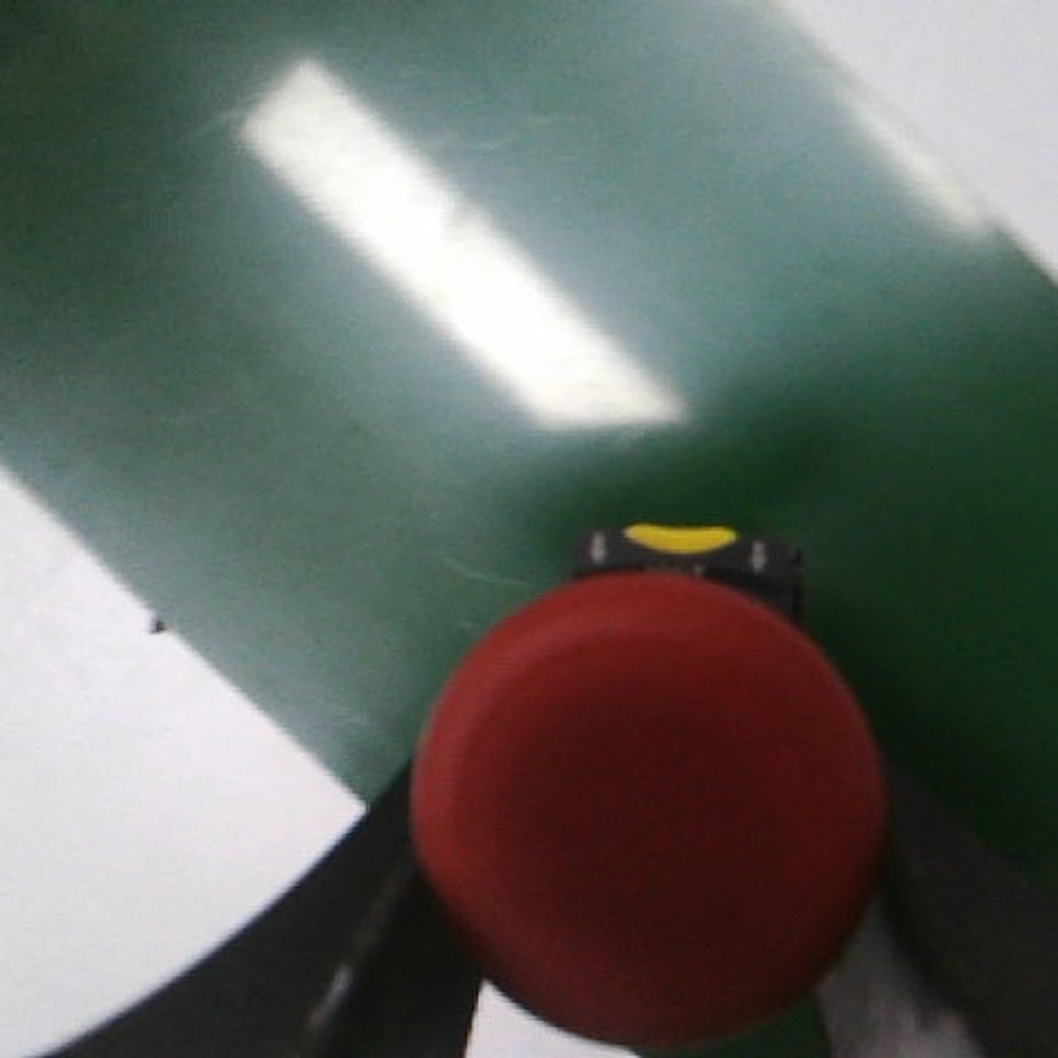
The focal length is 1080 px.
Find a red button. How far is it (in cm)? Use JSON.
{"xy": [651, 787], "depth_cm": 8.3}
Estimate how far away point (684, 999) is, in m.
0.083
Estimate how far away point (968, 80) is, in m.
0.255
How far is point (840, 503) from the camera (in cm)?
19.0
